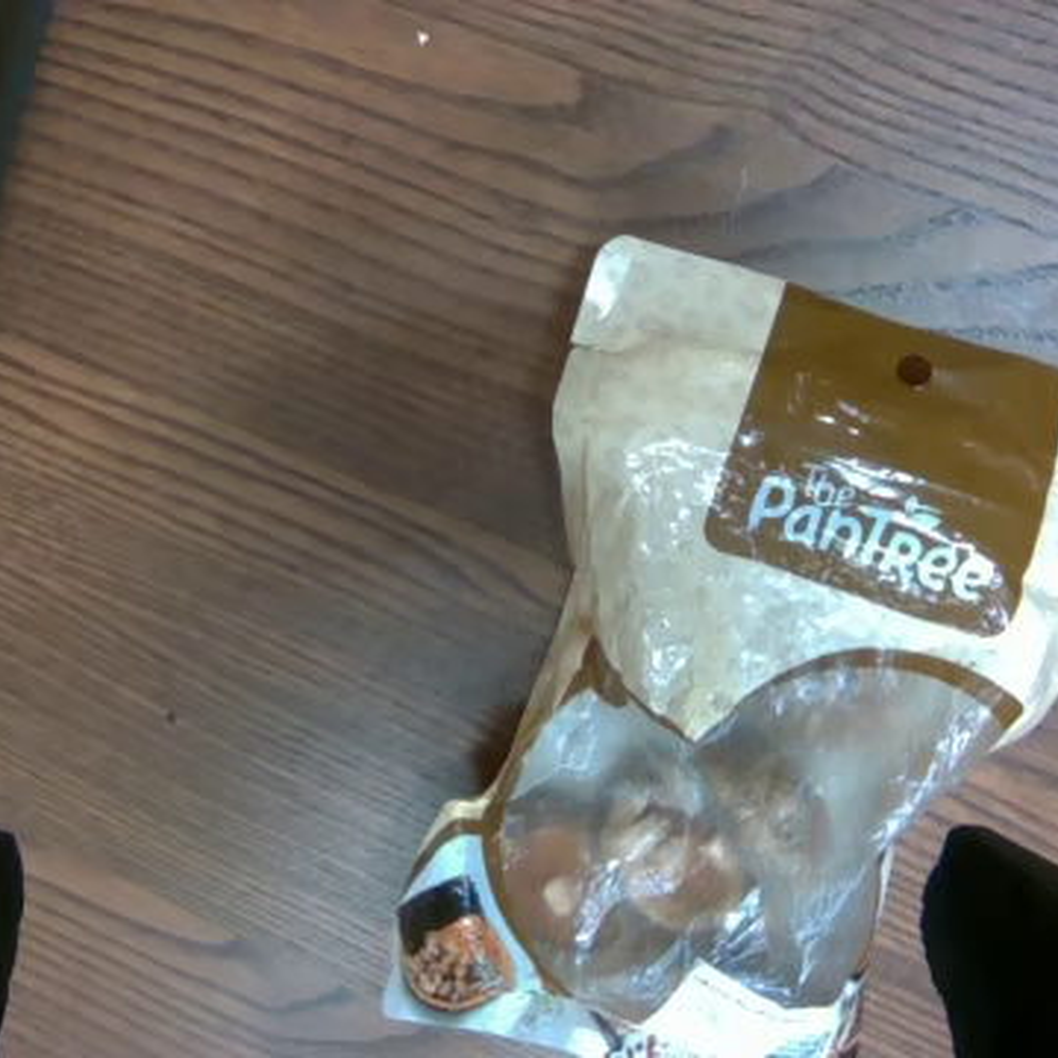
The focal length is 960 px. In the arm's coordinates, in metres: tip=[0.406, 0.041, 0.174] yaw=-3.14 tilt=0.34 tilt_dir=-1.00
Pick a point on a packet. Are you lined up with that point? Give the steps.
Packet: pixel (886, 515)
Going straight down, the gripper lands at: (572, 553)
Gap right in the picture ~ 0.071 m
Gap up in the picture ~ 0.018 m
Picture right, in the arm's axes = (cos(yaw), sin(yaw)) = (cos(-3.14), sin(-3.14)) = (-1.000, -0.002)
Picture up, in the arm's axes = (-sin(yaw), cos(yaw)) = (0.002, -1.000)
Move = gap right * picture right + gap up * picture up = 0.071 * (-1.000, -0.002) + 0.018 * (0.002, -1.000) = (-0.071, -0.018) m
New position = tip + move = (0.406, 0.041) + (-0.071, -0.018) = (0.335, 0.023) m
Distance to move = sqrt((-0.071)**2 + (-0.018)**2) = 0.073 m
Lined up (within 0.02 m)? 0.073 >= 0.02, so no
